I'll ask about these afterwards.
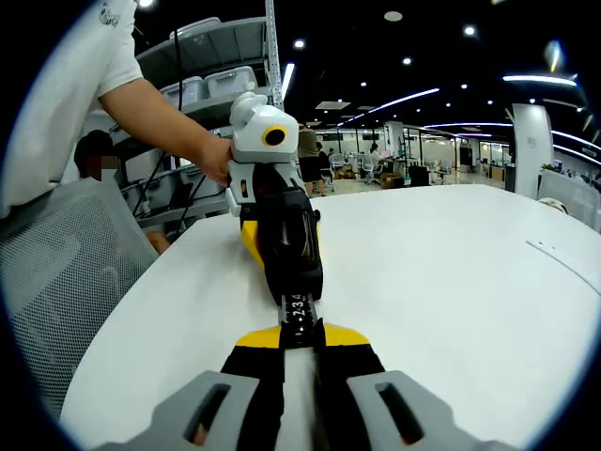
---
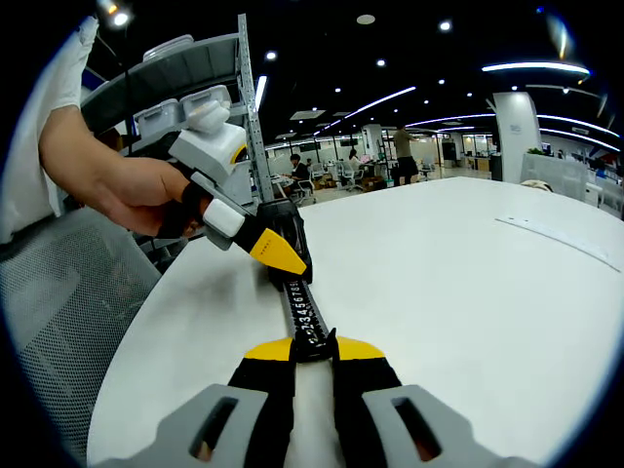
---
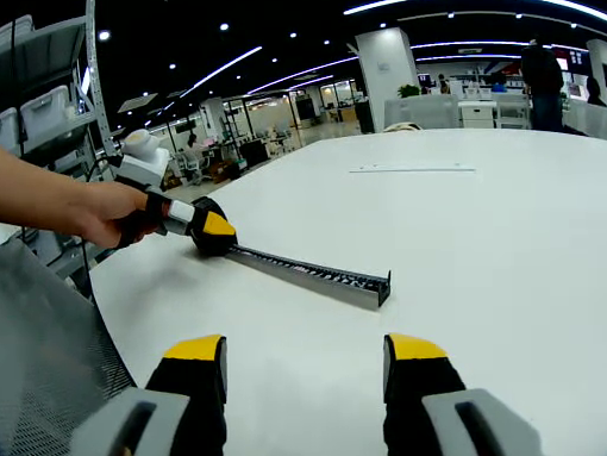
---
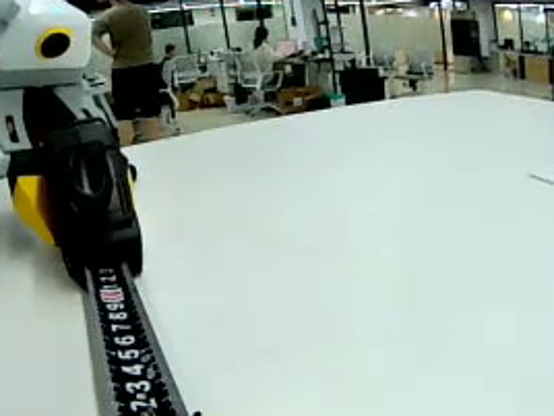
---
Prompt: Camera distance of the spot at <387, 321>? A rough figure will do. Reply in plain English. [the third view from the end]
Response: The depth is 14 cm.

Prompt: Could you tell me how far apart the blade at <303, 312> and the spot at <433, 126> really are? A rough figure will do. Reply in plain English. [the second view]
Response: It comes to 700 cm.

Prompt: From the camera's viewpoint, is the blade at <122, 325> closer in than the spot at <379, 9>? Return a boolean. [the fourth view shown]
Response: True

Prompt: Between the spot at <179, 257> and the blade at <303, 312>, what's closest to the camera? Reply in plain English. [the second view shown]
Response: The blade at <303, 312> is in front.

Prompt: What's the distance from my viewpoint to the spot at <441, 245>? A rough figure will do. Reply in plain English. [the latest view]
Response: Roughly 24 cm.

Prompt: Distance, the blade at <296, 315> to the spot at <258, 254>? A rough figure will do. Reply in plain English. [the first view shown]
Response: Close to 8 cm.

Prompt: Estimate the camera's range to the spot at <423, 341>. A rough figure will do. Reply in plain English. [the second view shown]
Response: Close to 11 cm.

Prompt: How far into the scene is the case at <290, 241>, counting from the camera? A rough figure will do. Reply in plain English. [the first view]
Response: 14 cm, roughly.

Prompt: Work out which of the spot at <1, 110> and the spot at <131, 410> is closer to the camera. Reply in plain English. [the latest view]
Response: I'd say the spot at <131, 410>.

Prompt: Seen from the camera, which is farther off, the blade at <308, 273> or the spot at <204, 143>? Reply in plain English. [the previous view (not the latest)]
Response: The spot at <204, 143> is further.

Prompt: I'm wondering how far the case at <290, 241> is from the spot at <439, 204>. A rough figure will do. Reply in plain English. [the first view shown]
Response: Looks like 41 cm.

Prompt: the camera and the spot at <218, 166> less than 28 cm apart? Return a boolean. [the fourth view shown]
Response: False

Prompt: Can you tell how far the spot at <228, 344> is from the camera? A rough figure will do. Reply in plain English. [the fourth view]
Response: 17 cm or so.

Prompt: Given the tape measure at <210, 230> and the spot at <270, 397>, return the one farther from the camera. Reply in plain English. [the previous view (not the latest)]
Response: The tape measure at <210, 230> is the more distant one.

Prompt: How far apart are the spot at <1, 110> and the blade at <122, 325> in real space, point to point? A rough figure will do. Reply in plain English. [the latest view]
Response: I'd say 20 cm.

